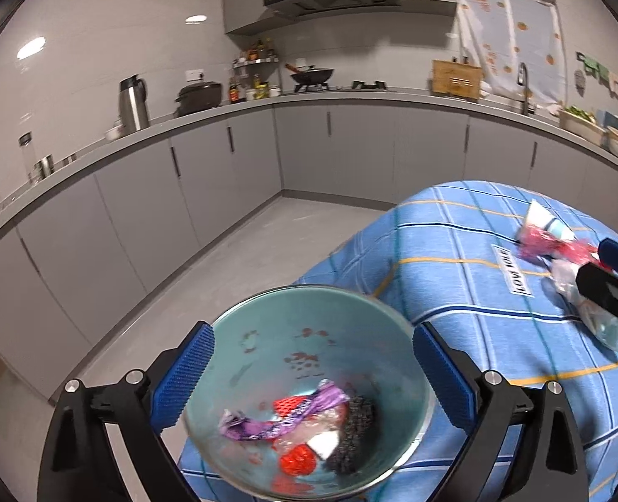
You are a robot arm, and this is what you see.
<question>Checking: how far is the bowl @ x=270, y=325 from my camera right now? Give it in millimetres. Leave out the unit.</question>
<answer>296</answer>
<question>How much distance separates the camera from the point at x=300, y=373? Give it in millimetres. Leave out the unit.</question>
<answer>358</answer>
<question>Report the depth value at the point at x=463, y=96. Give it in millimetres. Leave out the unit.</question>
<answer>1300</answer>
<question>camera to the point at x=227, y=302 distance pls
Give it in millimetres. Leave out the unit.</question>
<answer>1097</answer>
